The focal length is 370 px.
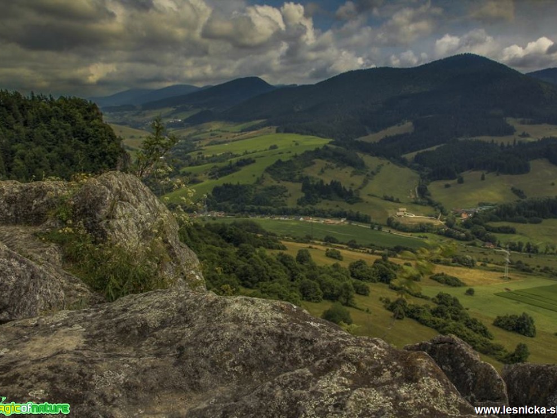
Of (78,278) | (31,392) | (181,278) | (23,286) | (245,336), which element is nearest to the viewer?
(31,392)

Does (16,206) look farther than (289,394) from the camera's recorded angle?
Yes

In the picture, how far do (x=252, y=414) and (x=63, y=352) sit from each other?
147 inches

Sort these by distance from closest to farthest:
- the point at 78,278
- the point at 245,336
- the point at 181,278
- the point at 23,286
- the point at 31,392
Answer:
the point at 31,392 → the point at 245,336 → the point at 23,286 → the point at 78,278 → the point at 181,278

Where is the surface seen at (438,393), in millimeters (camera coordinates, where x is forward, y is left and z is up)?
(5322, -2302, -2654)

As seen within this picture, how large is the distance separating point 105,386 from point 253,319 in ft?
9.09

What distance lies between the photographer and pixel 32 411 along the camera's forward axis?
5.05 metres

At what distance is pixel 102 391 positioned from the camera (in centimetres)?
570

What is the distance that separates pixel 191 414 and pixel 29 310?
634 cm

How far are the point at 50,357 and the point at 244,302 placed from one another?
3.58 meters

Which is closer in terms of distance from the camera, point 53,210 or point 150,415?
point 150,415

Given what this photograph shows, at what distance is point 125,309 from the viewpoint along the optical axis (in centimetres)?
854

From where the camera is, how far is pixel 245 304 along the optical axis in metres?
7.92

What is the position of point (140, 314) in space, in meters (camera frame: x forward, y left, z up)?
(8.16, 3.02, -2.31)

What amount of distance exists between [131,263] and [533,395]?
37.0 ft

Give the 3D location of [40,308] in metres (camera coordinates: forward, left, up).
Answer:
(9.84, 6.27, -2.62)

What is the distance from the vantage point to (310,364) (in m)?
6.33

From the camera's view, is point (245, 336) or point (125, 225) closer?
point (245, 336)

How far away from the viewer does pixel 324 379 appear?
18.5 ft

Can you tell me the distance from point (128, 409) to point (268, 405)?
7.02 feet

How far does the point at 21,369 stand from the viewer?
19.2ft

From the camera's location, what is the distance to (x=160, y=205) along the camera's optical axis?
19.5 m

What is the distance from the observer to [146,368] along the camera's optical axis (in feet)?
21.2
